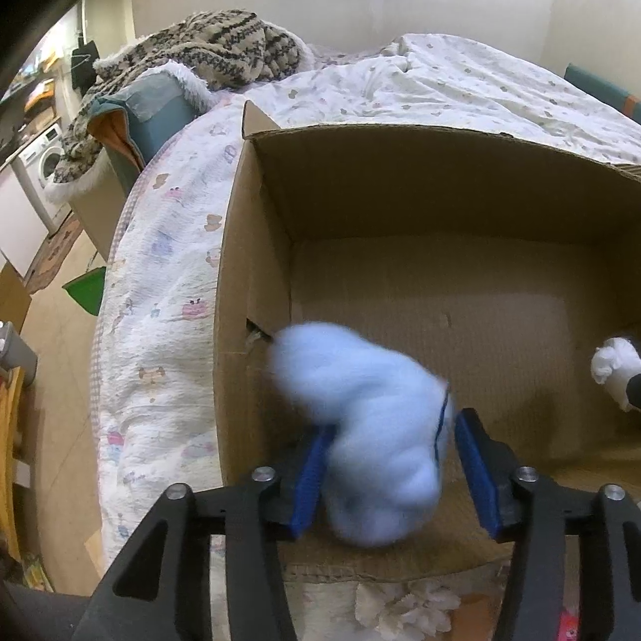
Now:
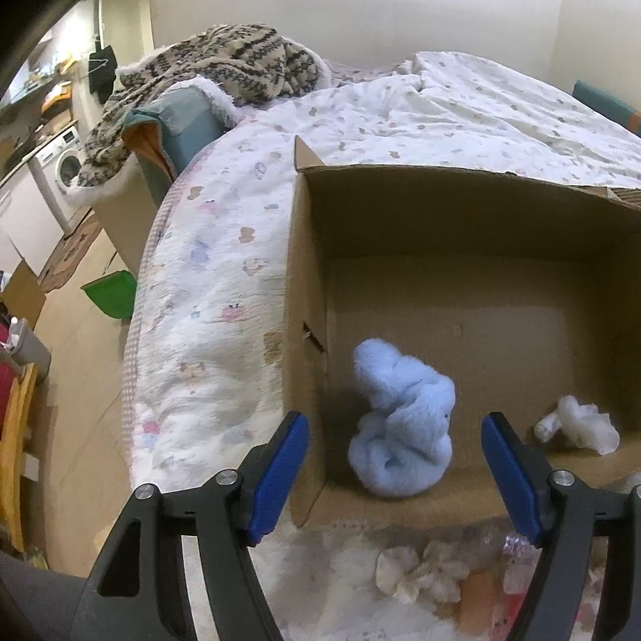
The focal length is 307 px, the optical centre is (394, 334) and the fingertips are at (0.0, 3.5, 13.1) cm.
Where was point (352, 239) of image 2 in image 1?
[319, 218]
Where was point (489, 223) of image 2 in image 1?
[481, 197]
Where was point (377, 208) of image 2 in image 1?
[345, 179]
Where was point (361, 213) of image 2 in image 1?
[326, 187]
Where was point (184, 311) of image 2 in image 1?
[144, 310]
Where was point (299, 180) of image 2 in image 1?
[245, 148]
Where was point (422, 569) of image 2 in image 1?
[406, 600]
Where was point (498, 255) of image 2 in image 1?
[490, 235]
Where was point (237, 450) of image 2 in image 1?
[200, 465]
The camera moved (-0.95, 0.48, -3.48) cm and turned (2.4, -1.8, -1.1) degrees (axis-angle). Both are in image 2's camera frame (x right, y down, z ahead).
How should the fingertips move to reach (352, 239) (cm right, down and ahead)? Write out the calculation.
Match in image 1: (319, 218)
Lens distortion: too large to triangulate
Depth ≈ 21.9 cm
Right of the camera ≈ -3.2 cm
Down from the camera ≈ -7.1 cm
Offset = (right, down, depth) - fingertips = (-3.2, -7.1, 21.9) - (0.0, 3.5, 13.1) = (-3.2, -10.6, 8.8) cm
Would closing now pinch that exact spot? no
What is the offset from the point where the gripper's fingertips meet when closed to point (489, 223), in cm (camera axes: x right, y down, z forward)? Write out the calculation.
Match in image 1: (481, 197)
Lens distortion: too large to triangulate
Depth ≈ 20.6 cm
Right of the camera ≈ 6.9 cm
Down from the camera ≈ -8.1 cm
Offset = (right, down, depth) - fingertips = (6.9, -8.1, 20.6) - (0.0, 3.5, 13.1) = (6.9, -11.6, 7.5) cm
Would closing now pinch that exact spot? no
